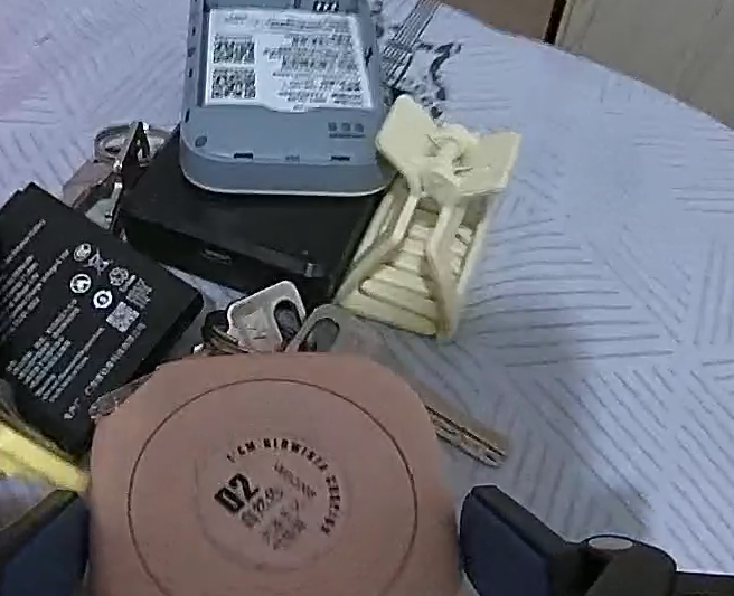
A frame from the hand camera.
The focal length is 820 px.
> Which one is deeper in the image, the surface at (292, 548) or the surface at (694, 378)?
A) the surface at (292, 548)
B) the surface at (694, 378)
B
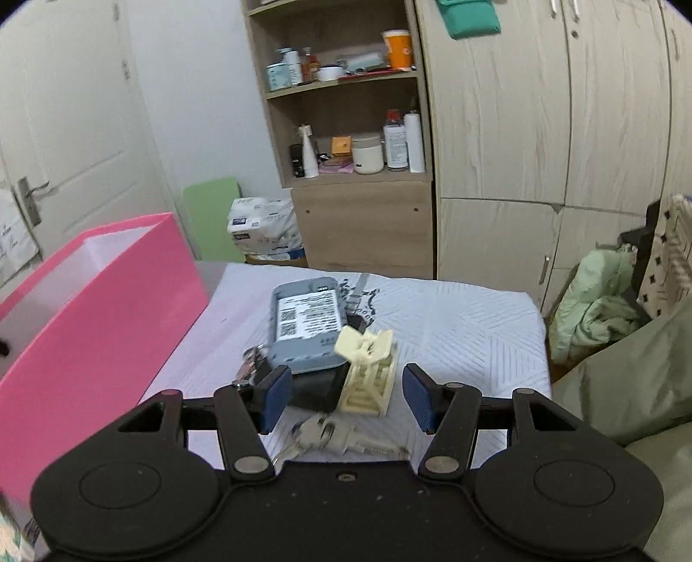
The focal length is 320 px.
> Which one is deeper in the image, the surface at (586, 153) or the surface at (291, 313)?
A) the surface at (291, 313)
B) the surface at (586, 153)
B
